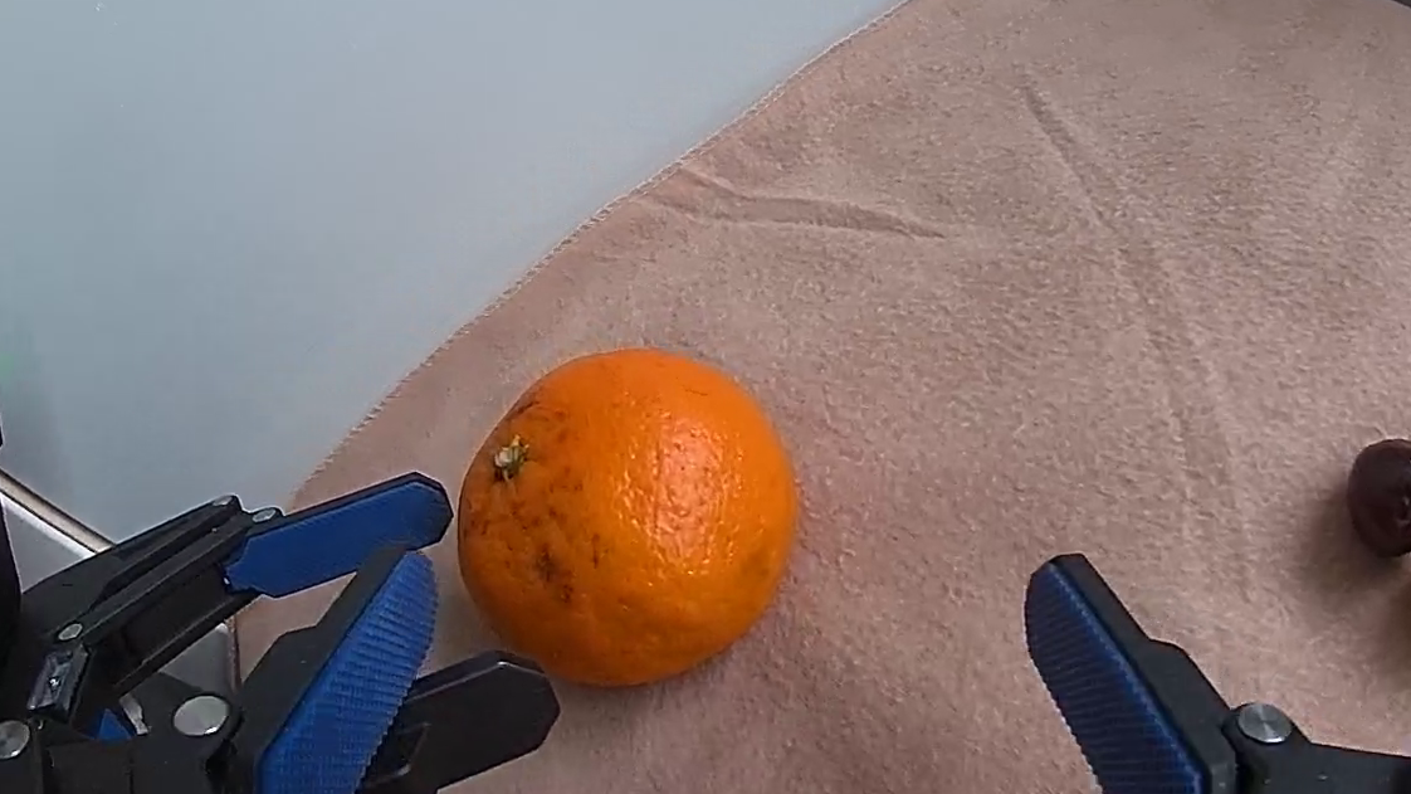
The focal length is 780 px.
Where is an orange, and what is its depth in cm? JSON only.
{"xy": [630, 500], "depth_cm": 13.4}
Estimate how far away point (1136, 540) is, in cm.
13.6
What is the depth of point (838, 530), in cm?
16.5
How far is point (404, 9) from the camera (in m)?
0.182
